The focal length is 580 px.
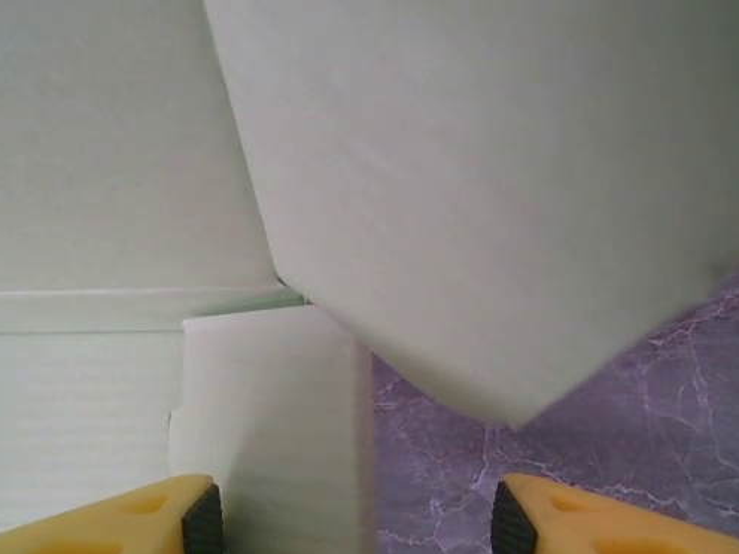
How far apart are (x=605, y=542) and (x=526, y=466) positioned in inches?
5.53

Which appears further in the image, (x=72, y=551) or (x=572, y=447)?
(x=572, y=447)

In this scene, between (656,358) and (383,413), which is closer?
(656,358)

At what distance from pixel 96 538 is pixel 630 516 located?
67 millimetres

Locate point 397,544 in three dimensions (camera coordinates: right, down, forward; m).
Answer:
(0.010, 0.100, 0.216)

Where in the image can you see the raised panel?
(499, 152)

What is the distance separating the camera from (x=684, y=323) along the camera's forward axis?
19.3 cm

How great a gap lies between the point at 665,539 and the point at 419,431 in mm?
159

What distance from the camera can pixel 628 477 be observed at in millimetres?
187

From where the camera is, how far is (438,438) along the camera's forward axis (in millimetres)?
221

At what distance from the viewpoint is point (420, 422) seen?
0.226m

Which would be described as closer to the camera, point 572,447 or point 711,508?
point 711,508

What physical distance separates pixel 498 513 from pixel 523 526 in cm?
1.3

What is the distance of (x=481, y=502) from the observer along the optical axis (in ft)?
0.677

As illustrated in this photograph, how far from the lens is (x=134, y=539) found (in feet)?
0.223

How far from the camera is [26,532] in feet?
0.226

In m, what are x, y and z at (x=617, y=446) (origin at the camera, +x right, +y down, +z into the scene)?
(0.081, 0.056, 0.192)

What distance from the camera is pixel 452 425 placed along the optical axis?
22.0 centimetres
